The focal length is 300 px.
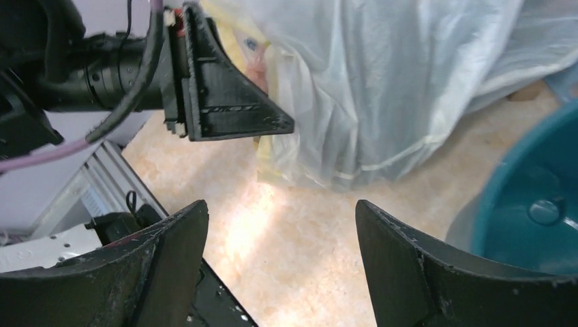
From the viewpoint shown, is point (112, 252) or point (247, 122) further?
point (247, 122)

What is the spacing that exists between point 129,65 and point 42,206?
0.64 meters

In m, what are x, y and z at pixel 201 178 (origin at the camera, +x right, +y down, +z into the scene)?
(-0.168, 0.026, 0.565)

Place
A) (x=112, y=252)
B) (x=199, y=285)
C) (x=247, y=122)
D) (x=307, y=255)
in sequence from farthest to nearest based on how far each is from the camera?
(x=199, y=285) → (x=307, y=255) → (x=247, y=122) → (x=112, y=252)

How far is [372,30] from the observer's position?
1.033 feet

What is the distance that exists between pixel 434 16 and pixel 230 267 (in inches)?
18.11

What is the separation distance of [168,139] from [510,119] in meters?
0.61

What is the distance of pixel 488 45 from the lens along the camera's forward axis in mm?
285

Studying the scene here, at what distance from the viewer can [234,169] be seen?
0.55 meters

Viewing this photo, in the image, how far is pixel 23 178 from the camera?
23.27 inches

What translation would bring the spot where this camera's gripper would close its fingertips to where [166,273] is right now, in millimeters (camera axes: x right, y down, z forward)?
(-36, 15, -54)

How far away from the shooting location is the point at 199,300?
0.50 m

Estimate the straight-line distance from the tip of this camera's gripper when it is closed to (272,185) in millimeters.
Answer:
367

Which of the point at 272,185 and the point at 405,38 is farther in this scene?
the point at 272,185

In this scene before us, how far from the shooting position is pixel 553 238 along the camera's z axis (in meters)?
0.37

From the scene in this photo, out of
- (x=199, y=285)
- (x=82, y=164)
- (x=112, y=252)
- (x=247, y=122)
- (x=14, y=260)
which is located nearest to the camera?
(x=112, y=252)

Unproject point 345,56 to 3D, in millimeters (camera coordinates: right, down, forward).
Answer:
(61, -118, 318)

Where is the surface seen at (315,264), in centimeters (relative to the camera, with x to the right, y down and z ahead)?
(4.2, 15.4, 45.8)

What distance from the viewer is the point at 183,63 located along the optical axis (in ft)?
0.72

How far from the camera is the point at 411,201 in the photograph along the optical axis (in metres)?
0.44

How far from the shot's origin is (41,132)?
21.7 cm

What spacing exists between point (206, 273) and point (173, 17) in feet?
1.40

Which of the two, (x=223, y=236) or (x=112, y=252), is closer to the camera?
(x=112, y=252)

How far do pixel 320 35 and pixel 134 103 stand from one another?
19.8 centimetres

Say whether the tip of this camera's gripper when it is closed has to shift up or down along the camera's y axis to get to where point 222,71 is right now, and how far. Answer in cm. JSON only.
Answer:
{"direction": "up", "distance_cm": 9.2}

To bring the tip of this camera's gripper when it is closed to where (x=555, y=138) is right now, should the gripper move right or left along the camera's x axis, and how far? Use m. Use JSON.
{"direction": "right", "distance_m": 0.180}

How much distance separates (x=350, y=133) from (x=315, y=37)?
0.11 meters
